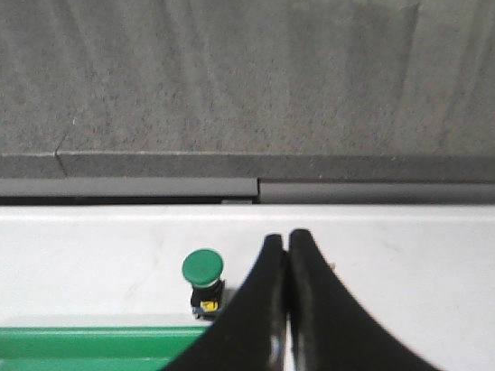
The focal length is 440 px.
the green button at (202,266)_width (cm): 4
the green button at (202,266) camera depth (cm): 42
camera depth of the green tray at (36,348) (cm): 42
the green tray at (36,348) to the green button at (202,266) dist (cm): 18
